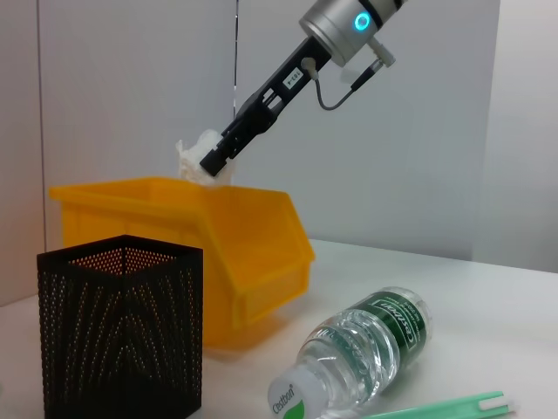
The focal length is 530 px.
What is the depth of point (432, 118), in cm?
77.9
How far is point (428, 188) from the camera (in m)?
0.793
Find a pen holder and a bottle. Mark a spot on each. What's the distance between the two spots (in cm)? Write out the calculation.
Pen holder: at (120, 298), depth ≈ 28.6 cm
Bottle: at (355, 353), depth ≈ 34.8 cm
Gap across the image ≈ 14.3 cm
Depth gap = 34.8 − 28.6 = 6.2 cm
Total distance = √(gap across the image² + depth gap²) = √(14.3² + 6.2²) = 15.6 cm
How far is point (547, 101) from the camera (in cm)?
216.7
